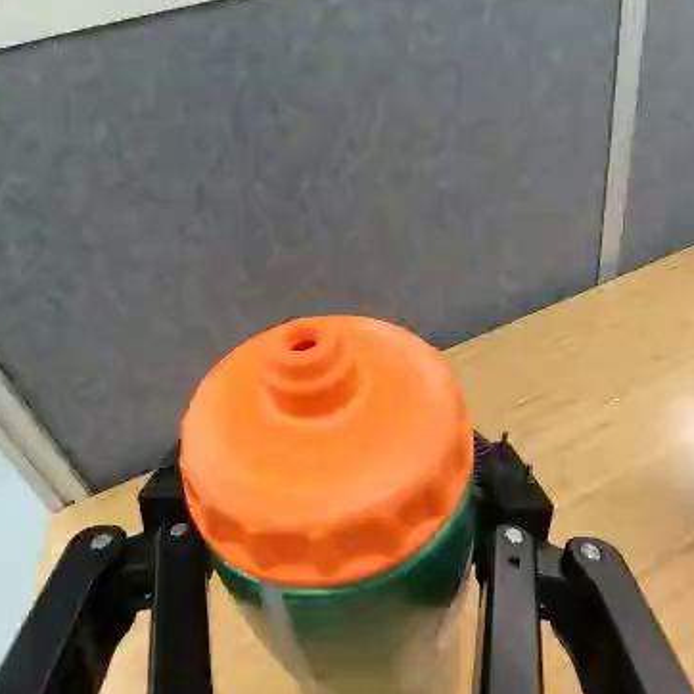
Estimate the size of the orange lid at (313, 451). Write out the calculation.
True size: about 6.4 cm
Edge pixels: (183, 451), (470, 451)
Apparent size = 470 - 183 = 287 px
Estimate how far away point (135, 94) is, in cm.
42.1
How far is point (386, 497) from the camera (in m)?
0.09
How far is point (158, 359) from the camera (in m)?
0.54
